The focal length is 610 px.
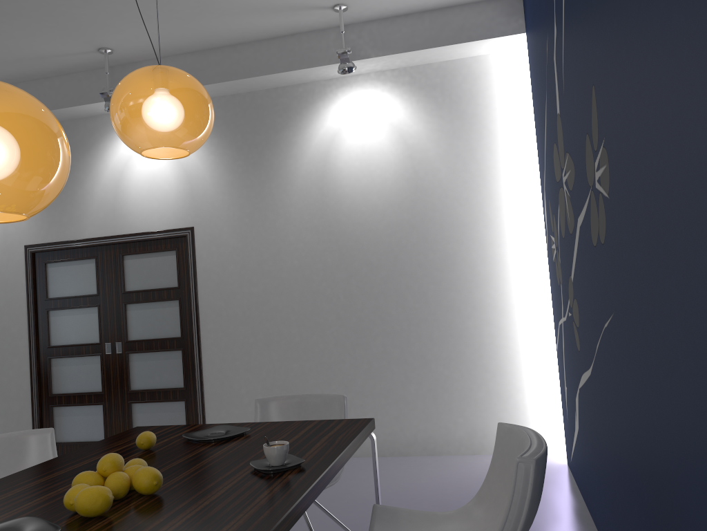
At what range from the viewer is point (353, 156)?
5.18m

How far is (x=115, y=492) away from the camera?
167 cm

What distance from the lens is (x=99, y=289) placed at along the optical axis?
5.68 m

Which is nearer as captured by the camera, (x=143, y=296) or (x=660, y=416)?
(x=660, y=416)

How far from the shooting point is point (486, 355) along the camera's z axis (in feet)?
16.0

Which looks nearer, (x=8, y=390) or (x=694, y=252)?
(x=694, y=252)

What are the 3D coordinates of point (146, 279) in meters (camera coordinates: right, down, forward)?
(-1.89, 0.13, 5.59)

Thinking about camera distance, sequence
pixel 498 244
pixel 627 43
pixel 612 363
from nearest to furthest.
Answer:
pixel 627 43 < pixel 612 363 < pixel 498 244

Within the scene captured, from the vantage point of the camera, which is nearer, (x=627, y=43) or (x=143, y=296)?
(x=627, y=43)

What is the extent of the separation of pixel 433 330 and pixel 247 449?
9.72ft

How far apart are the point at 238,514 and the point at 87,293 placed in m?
4.78

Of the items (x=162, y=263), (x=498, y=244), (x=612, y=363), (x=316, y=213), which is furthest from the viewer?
(x=162, y=263)

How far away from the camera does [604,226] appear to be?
228 centimetres

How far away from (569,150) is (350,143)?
250cm

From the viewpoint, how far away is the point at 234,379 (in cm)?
533

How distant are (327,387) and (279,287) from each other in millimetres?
938

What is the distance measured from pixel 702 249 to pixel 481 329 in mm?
3671

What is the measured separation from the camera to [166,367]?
5513mm

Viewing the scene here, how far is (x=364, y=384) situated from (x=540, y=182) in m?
2.15

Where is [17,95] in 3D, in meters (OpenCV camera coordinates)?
(-0.72, -0.36, 1.31)

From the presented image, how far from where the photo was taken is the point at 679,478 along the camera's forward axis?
5.24ft

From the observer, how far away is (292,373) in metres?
5.22

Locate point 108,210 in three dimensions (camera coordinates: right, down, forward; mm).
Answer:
(-2273, -508, 5669)
